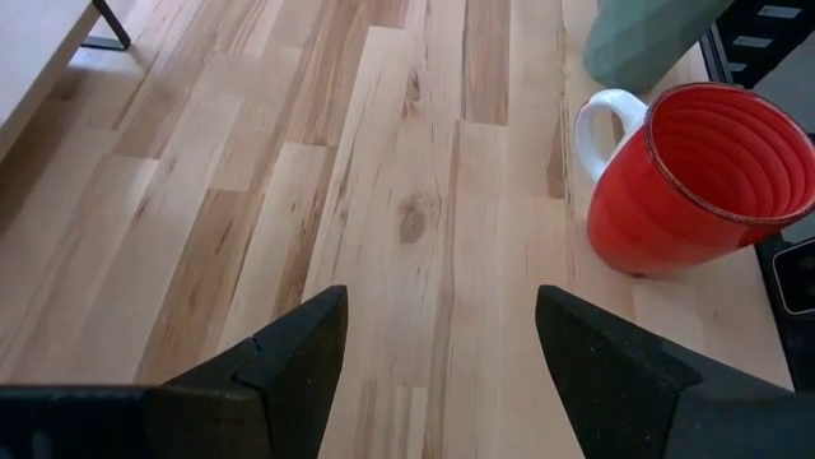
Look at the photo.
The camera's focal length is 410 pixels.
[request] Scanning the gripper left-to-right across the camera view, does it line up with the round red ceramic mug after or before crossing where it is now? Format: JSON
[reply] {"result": "after"}
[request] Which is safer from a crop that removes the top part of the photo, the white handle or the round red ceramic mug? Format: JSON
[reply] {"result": "the round red ceramic mug"}
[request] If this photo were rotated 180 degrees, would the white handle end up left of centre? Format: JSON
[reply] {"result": "yes"}
